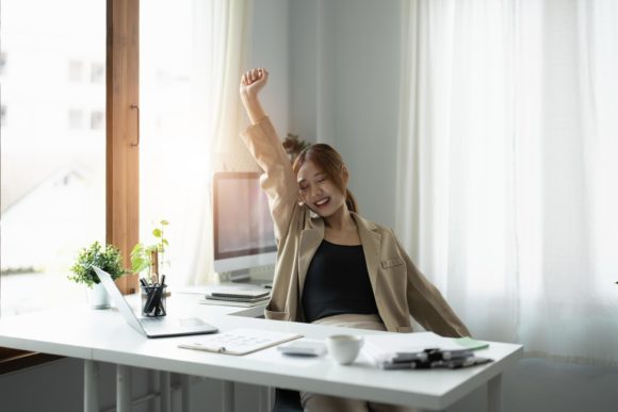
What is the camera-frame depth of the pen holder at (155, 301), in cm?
216.6
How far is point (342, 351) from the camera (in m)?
1.521
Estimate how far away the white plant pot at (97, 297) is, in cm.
238.1
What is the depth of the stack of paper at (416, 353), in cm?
154.1
